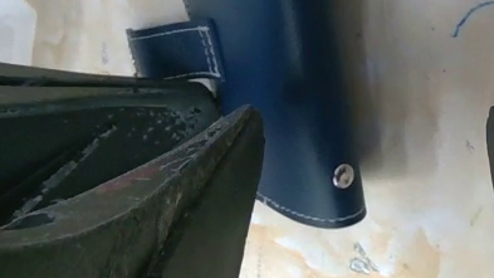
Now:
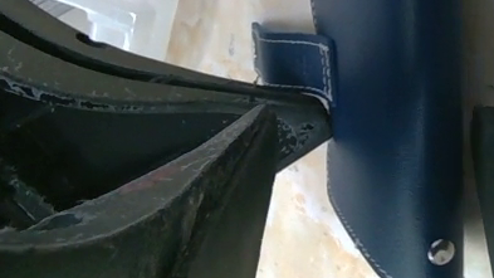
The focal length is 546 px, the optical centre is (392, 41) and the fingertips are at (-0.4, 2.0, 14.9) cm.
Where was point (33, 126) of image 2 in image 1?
out of view
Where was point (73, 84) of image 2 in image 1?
out of view
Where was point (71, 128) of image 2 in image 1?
out of view
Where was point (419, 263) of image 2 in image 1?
[319, 194]
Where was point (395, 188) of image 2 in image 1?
[293, 136]
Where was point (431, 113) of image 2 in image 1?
[315, 67]
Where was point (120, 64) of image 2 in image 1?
out of view
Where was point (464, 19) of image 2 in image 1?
out of view
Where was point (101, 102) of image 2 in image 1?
out of view
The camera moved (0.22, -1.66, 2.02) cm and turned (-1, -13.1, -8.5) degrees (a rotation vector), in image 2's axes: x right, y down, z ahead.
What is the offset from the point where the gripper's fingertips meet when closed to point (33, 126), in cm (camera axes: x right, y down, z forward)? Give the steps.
Same point in image 1: out of view, so can't triangulate
Depth by eye ≈ 14.1 cm
Right of the camera = (x - centre x) · depth / focal length = (33 - 392) · 14.1 / 546 = -9.3 cm
Down from the camera = (y - centre y) · depth / focal length = (126 - 41) · 14.1 / 546 = 2.2 cm
From the fingertips = (right, down, depth) - fingertips = (-9.3, 2.2, 14.1) - (-0.4, 2.0, 14.9) = (-8.9, 0.2, -0.8) cm
Would closing now pinch that exact spot? no
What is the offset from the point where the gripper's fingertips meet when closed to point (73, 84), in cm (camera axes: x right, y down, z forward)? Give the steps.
Same point in image 1: out of view, so can't triangulate
Depth by eye ≈ 14.4 cm
Right of the camera = (x - centre x) · depth / focal length = (73 - 392) · 14.4 / 546 = -8.4 cm
Down from the camera = (y - centre y) · depth / focal length = (84 - 41) · 14.4 / 546 = 1.1 cm
From the fingertips = (right, down, depth) - fingertips = (-8.4, 1.1, 14.4) - (-0.4, 2.0, 14.9) = (-8.0, -0.9, -0.5) cm
Would closing now pinch that exact spot? no
